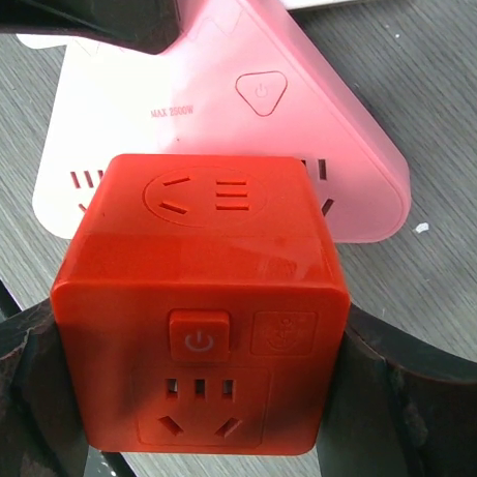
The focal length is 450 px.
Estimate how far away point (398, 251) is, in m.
0.179
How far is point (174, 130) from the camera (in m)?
0.153
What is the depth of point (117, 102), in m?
0.154
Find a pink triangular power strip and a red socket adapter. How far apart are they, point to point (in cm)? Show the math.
Pink triangular power strip: pixel (239, 93), depth ≈ 14.1 cm
Red socket adapter: pixel (200, 293), depth ≈ 8.7 cm
Offset in the image plane ≈ 5.6 cm
Depth offset = 14.1 - 8.7 = 5.4 cm
Distance = √(offset in the image plane² + depth offset²) = √(5.6² + 5.4²) = 7.8 cm
